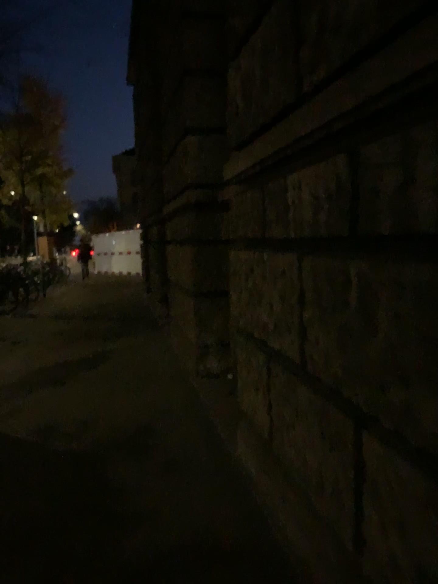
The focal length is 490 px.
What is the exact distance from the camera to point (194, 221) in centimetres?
463

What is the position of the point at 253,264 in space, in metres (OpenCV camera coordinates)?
(0.19, -0.11, 2.60)

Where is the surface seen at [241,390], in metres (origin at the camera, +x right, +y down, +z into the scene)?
(0.14, 0.61, 2.85)

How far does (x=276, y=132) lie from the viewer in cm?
187

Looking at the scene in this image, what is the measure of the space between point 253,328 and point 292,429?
67 cm

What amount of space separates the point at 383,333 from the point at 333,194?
0.51m

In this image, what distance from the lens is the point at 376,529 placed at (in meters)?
1.40

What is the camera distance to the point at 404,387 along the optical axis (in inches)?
47.8

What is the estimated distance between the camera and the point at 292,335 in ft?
6.70

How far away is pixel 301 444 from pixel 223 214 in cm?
268

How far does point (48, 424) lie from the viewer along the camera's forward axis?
369 cm

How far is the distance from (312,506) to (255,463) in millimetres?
786

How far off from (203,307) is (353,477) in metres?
3.34

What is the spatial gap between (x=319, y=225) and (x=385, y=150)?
0.48 metres

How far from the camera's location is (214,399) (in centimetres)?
402

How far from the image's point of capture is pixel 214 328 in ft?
15.8

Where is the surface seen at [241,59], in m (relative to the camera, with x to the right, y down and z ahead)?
(0.12, -1.16, 2.52)

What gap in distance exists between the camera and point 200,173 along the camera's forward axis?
451 cm
